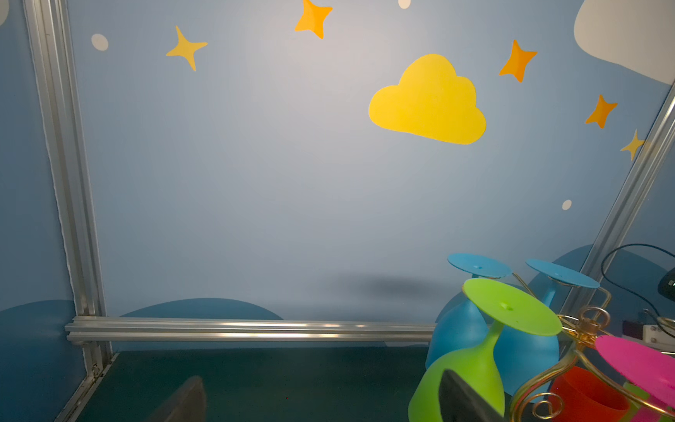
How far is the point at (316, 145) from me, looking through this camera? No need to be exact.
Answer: Looks like 47 cm.
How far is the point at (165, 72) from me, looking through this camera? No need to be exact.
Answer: Looks like 39 cm.
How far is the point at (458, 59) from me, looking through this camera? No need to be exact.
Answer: Looks like 49 cm.
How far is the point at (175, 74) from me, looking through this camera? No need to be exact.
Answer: Looks like 39 cm.
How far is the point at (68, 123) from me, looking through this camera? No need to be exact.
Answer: Looks like 37 cm.
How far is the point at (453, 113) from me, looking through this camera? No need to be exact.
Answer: Looks like 52 cm.
